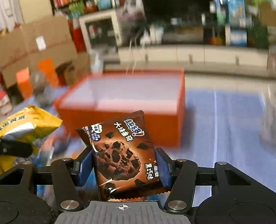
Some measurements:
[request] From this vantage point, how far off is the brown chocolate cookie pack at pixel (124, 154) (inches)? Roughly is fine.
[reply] 5 in
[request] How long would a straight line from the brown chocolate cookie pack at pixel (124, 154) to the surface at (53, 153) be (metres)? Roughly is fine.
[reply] 0.28 m
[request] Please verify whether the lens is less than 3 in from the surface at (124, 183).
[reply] no
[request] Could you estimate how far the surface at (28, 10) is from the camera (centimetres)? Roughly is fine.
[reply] 185 cm
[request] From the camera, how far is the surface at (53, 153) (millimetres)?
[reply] 344 mm
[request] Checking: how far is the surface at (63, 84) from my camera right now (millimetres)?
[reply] 1683 mm
